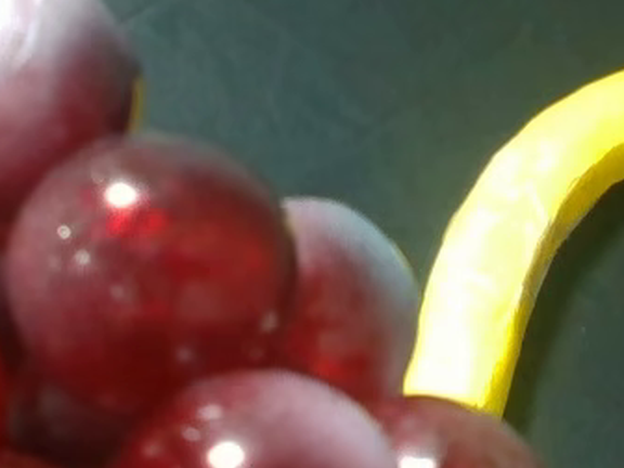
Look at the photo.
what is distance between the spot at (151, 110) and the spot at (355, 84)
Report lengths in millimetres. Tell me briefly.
~82 millimetres
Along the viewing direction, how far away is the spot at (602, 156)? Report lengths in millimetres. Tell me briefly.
About 381 millimetres from the camera.
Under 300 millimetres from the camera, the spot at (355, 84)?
nope
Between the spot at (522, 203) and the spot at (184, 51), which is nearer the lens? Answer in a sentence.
The nearer one is the spot at (522, 203).
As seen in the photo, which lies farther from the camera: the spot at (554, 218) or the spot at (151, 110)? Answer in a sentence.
The spot at (151, 110) is deeper.
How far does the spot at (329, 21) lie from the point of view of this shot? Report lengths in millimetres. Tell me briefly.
Around 469 millimetres.
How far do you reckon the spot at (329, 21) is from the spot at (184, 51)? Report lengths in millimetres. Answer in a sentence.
The distance is about 61 millimetres.
